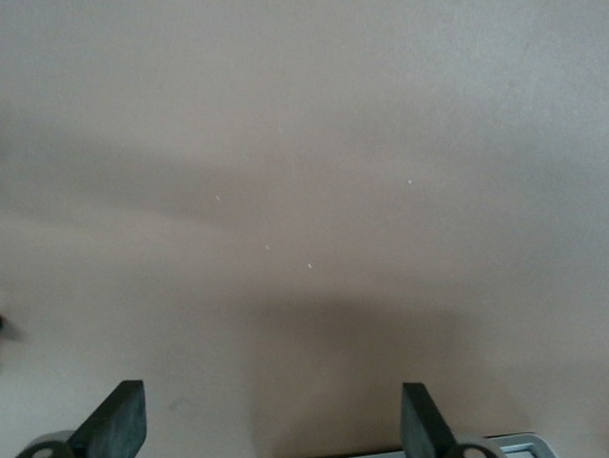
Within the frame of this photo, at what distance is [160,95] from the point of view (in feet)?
0.906

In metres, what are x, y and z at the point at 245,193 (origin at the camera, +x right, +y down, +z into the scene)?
(-0.042, -0.025, 0.306)

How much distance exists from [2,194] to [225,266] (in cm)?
16.1

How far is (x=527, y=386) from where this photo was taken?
1.309 feet

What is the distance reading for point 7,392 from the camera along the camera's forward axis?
0.370 m

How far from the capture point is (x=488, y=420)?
41.5cm

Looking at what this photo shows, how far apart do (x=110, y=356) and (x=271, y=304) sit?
0.477ft

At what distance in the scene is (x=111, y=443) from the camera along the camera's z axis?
0.403ft

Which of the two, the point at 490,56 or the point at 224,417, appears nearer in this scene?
the point at 490,56

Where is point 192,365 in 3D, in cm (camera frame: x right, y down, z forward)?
(-9.6, 11.7, 36.7)

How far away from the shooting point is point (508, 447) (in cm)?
41.2

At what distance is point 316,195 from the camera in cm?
30.9

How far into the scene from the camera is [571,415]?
1.374 ft

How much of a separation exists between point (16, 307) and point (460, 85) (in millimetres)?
365

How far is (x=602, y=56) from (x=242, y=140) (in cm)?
23.7

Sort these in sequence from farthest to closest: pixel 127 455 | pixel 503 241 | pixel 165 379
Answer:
pixel 165 379 > pixel 503 241 > pixel 127 455

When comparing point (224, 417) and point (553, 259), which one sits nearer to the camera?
point (553, 259)

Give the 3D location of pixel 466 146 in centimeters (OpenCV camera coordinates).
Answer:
(11.1, -5.6, 30.0)

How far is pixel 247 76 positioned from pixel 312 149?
0.205 ft

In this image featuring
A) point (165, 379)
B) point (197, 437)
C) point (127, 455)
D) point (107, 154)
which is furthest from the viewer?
point (197, 437)

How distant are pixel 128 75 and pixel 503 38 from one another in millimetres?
234

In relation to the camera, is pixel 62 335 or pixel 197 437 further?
pixel 197 437

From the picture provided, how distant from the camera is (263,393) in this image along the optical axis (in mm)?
385
